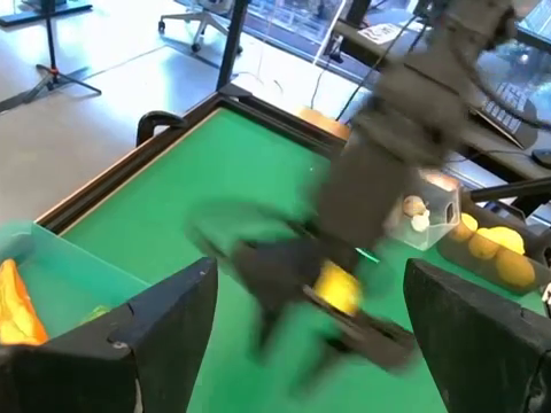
(1) Looking at this photo, what's the depth of the surface at (544, 88)? Report lengths in centimeters.
Solution: It's roughly 287.4 centimetres from the lens.
(2) Tell me if the surface at (100, 325) is beyond 10 centimetres from the camera.
Solution: no
(3) Estimate the camera's range to the surface at (210, 199). Report lengths in centimeters.
Solution: About 58.5 centimetres from the camera.
(4) Can you tell if the surface at (537, 240) is closer to the camera than the surface at (98, 36)?
Solution: yes
(5) How long would a straight line from the surface at (100, 325) to the surface at (544, 88) be? Report lengths in centimeters.
Solution: I get 365.6 centimetres.
(6) Does the surface at (163, 303) fall at a range of less than 20 centimetres from the camera?
Solution: yes
